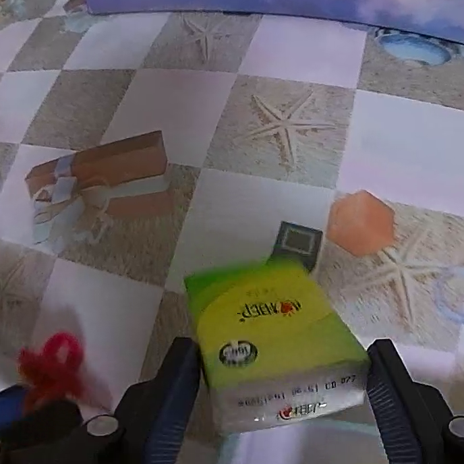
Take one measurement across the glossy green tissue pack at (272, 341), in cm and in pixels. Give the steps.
Real size: about 4.2 cm
Endpoints: (202, 357), (346, 325)
Size in pixels = sqrt((346 - 202)^2 + (357 - 325)^2) = 148 px
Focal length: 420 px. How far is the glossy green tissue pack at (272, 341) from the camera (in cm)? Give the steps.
Depth = focal length * real size / size in pixels = 420 * 4.2 / 148 = 11.9 cm
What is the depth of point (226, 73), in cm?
22.3
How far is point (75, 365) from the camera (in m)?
0.18
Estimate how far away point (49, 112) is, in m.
0.23
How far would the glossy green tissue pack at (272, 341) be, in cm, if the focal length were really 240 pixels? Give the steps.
Depth = focal length * real size / size in pixels = 240 * 4.2 / 148 = 6.8 cm
